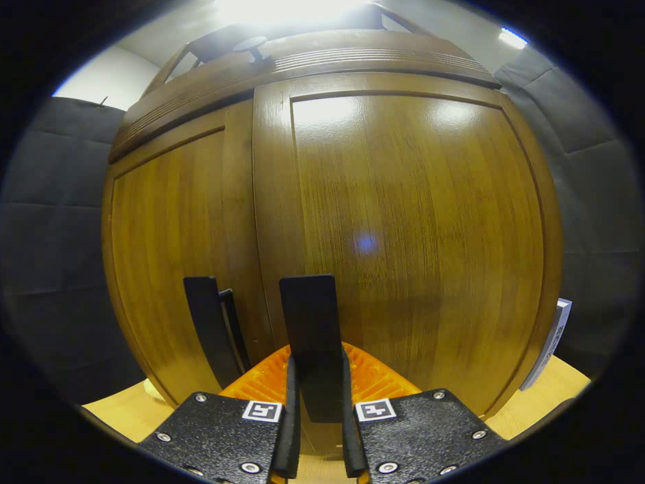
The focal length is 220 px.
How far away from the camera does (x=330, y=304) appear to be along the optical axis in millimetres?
115

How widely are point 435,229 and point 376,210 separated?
46 mm

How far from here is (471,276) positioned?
13.7cm

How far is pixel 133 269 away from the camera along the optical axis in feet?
0.611

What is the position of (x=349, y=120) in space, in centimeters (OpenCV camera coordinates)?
(2.2, -10.9, 14.7)

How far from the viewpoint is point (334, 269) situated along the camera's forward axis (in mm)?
151

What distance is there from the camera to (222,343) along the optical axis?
124 millimetres

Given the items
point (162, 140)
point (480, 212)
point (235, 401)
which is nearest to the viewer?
point (235, 401)

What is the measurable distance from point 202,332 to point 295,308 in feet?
0.253

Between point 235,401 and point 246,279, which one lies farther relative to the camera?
point 246,279

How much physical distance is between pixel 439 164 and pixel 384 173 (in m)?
0.046

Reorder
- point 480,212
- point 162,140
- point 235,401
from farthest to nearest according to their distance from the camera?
point 162,140
point 480,212
point 235,401

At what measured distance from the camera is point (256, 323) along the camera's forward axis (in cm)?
15.8

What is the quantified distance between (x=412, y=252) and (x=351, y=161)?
8.5 cm

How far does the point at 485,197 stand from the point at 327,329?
0.159 meters

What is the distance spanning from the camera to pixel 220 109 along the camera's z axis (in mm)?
172

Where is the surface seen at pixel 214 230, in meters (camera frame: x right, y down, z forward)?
(-0.091, -0.012, 0.168)

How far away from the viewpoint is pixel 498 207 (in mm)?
132

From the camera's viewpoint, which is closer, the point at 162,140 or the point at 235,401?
the point at 235,401

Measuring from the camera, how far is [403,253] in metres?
0.144

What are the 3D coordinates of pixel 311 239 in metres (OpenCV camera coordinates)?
(-0.008, -0.002, 0.152)

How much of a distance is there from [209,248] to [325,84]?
0.642 ft
